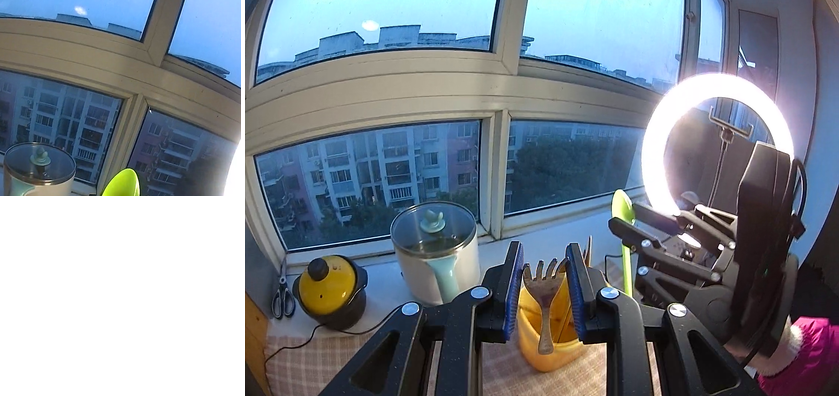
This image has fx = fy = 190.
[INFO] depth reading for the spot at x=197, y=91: 0.447m
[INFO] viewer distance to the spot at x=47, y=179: 0.324m
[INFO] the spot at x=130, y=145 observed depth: 0.492m
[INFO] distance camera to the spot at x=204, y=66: 0.511m
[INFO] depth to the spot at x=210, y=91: 0.445m
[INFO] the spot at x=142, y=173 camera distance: 0.542m
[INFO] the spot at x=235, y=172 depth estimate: 0.167m
